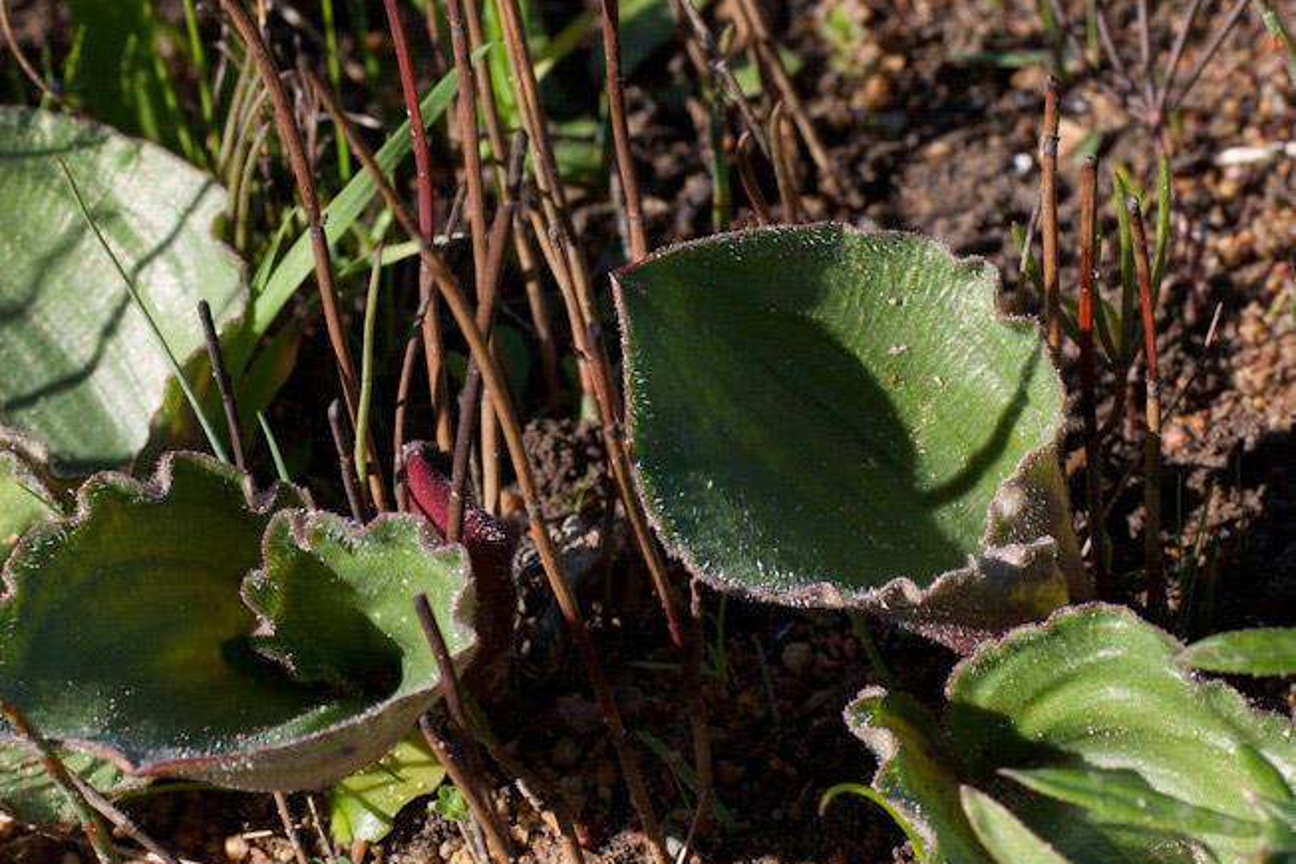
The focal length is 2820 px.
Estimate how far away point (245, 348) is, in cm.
37.5
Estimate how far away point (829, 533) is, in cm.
33.2
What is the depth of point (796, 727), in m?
0.35
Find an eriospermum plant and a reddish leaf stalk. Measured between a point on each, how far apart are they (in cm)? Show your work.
Eriospermum plant: at (849, 428), depth ~ 33.9 cm
Reddish leaf stalk: at (1153, 416), depth ~ 33.6 cm
Gap across the image ~ 3.6 cm
Depth gap = 33.9 - 33.6 = 0.3 cm
Distance = sqrt(gap across the image**2 + depth gap**2) = sqrt(3.6**2 + 0.3**2) = 3.6 cm
